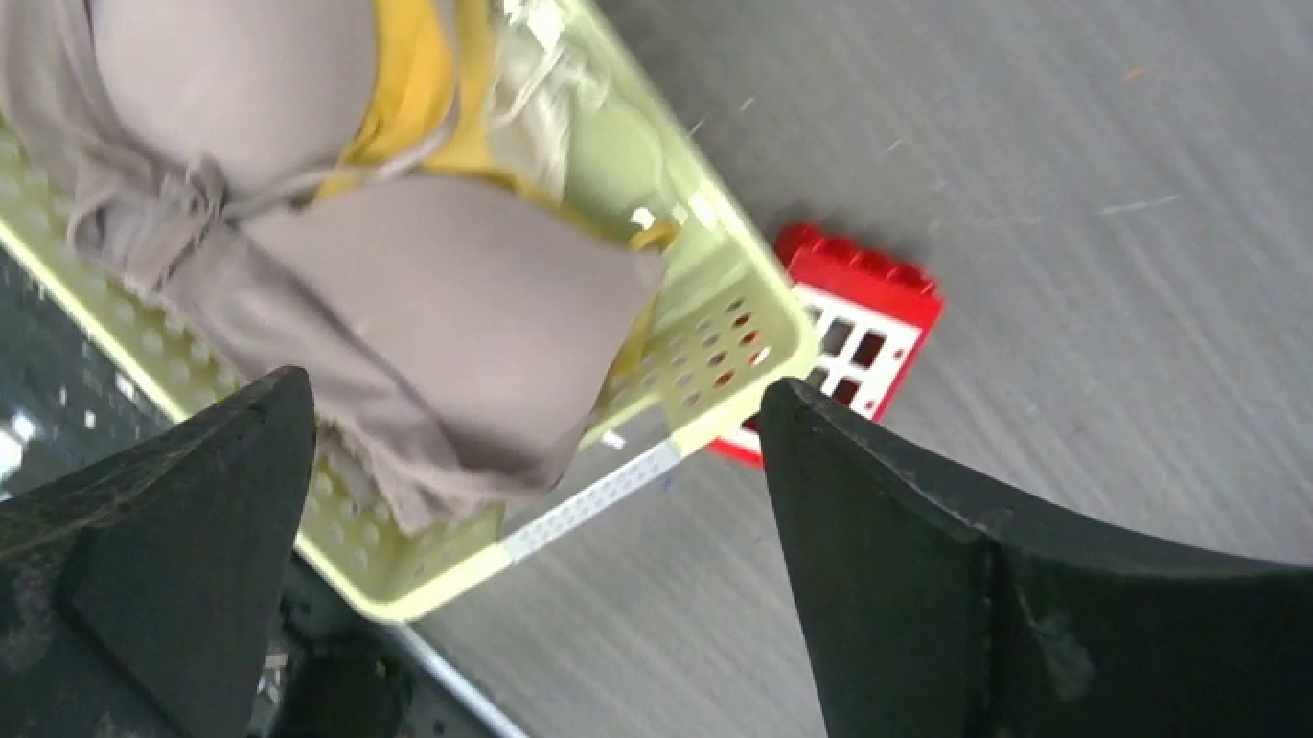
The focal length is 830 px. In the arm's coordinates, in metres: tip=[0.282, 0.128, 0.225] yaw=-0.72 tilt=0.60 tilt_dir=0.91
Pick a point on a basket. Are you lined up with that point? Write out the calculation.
Basket: at (733, 338)
Where the gripper would land if lowered vertically: (562, 218)
Gap right in the picture ≈ 0.065 m
Gap up in the picture ≈ -0.045 m
Picture right, in the arm's axes = (cos(yaw), sin(yaw)) = (cos(-0.72), sin(-0.72)) = (0.752, -0.659)
Picture up, in the arm's axes = (-sin(yaw), cos(yaw)) = (0.659, 0.752)
Move = gap right × picture right + gap up × picture up = 0.065 × (0.752, -0.659) + (-0.045) × (0.659, 0.752) = (0.019, -0.077) m
Goal = tip + move = (0.282, 0.128) + (0.019, -0.077) = (0.301, 0.051) m
Length of the move = √(0.019² + (-0.077)²) = 0.079 m
Lined up (within 0.02 m)? 0.079 ≥ 0.02, so no
